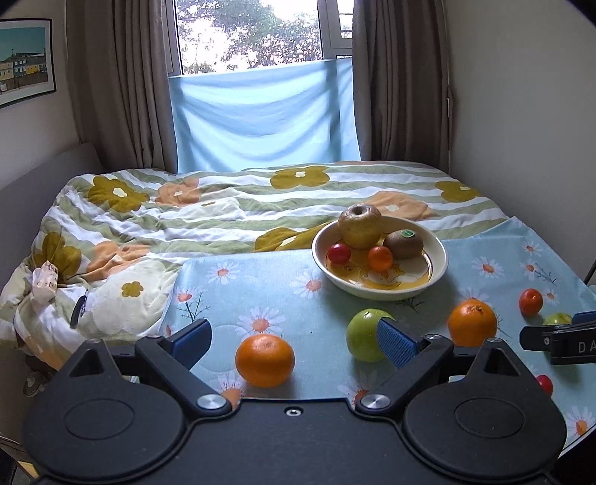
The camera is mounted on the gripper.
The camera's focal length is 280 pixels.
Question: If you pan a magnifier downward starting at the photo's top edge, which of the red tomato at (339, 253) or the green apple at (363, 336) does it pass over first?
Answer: the red tomato

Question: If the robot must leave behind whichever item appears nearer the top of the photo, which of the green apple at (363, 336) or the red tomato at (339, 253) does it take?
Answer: the green apple

